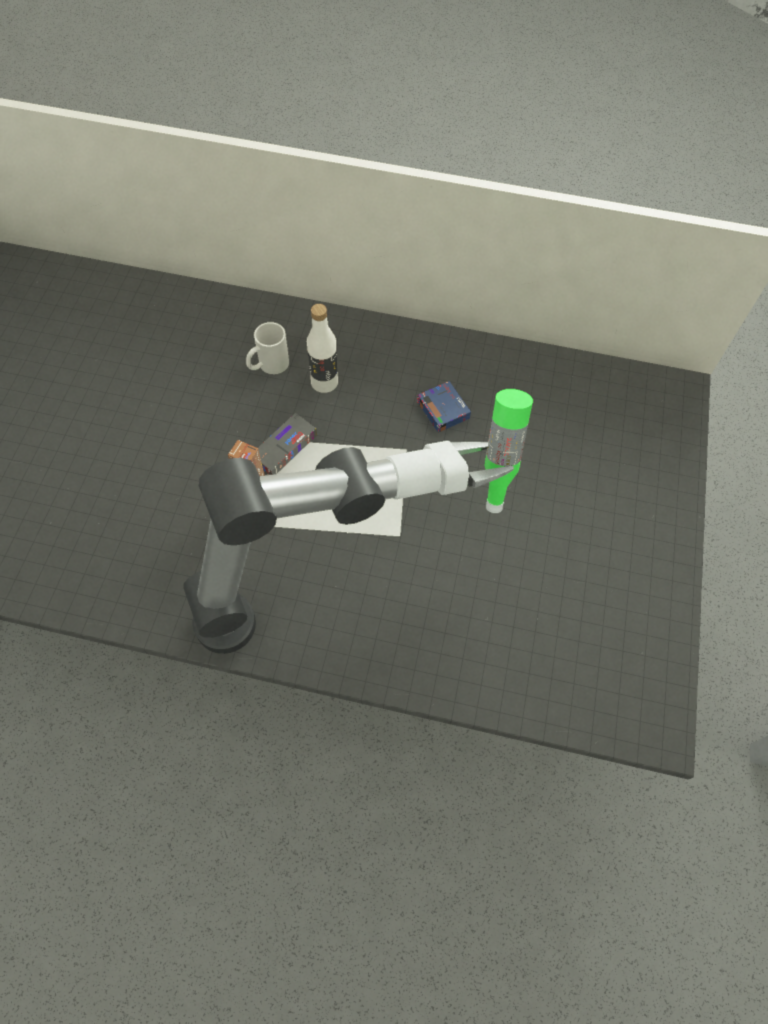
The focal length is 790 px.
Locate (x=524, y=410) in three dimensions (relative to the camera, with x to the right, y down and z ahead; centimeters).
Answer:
(22.7, -16.4, 128.2)

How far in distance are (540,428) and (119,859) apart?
140.3 cm

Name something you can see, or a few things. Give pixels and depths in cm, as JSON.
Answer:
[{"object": "box", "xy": [285, 444], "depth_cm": 164.7}]

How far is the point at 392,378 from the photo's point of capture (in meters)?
1.768

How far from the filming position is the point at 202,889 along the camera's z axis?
6.069ft

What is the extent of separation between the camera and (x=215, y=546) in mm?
1184

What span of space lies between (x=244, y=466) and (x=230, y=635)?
443mm

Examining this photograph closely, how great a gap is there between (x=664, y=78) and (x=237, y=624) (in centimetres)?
311.7

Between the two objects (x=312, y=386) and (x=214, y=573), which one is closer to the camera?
(x=214, y=573)

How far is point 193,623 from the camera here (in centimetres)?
145.8

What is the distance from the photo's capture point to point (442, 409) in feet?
5.574

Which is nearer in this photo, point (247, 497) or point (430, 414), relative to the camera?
point (247, 497)

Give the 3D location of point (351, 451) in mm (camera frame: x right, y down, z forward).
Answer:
(-52, -97, 1269)

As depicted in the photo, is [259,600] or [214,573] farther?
[259,600]

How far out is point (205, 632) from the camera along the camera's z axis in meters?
1.360

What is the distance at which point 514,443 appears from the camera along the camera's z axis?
1.320 metres

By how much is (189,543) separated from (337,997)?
1.068m

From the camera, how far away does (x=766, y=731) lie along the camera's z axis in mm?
2044
